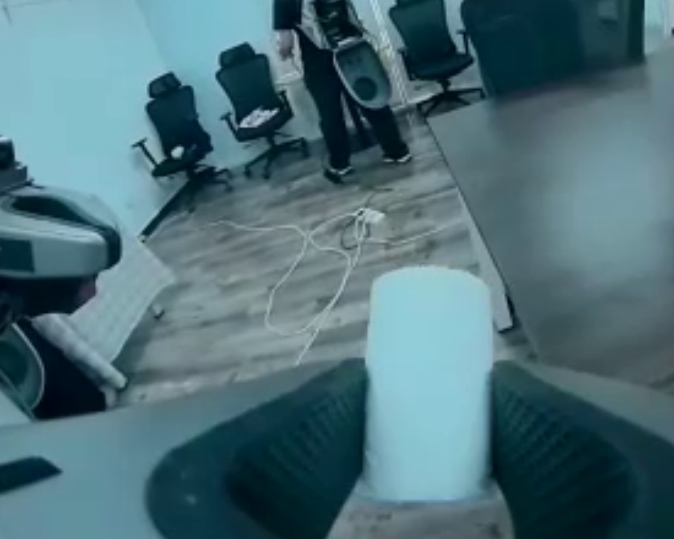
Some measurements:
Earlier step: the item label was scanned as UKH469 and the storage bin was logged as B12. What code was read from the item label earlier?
UKH469

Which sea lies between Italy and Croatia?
The Adriatic Sea

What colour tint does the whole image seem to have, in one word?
Teal

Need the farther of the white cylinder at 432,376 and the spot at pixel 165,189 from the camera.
spot at pixel 165,189

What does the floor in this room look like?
Greyish wood planks

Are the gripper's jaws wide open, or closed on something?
Closed on an object

